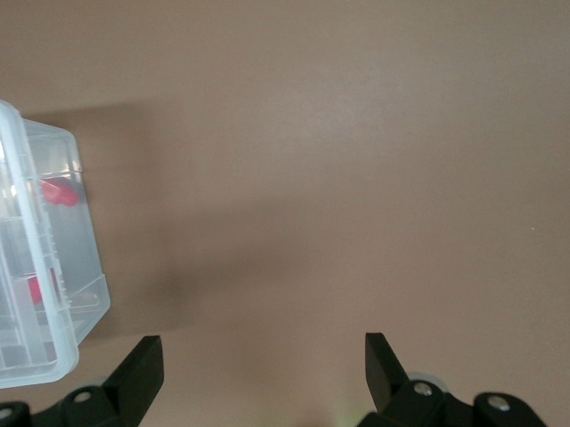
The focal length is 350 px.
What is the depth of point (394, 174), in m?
0.60
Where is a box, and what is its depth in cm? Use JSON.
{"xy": [54, 294], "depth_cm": 46.2}
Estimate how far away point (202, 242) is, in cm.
62.0
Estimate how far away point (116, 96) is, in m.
0.58
